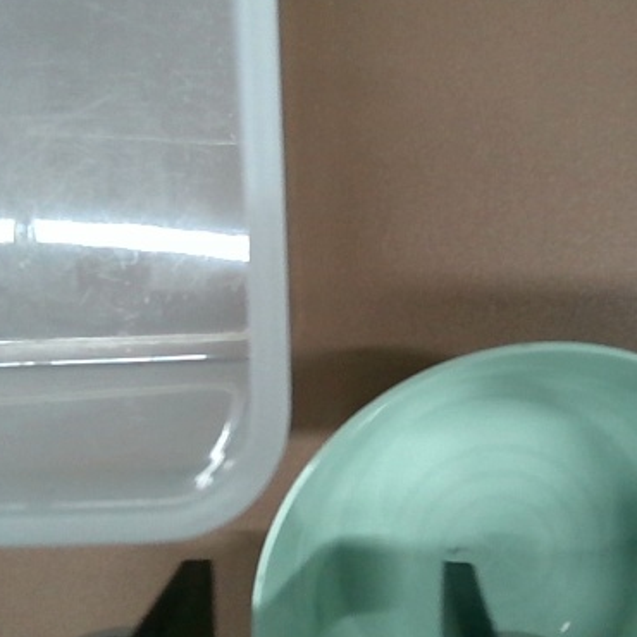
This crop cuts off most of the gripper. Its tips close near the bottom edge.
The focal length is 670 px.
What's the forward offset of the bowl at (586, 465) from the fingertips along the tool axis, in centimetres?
1.3 centimetres
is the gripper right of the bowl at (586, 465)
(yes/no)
No
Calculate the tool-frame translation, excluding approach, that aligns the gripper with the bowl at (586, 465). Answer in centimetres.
Right: 6.7 centimetres; up: 3.6 centimetres
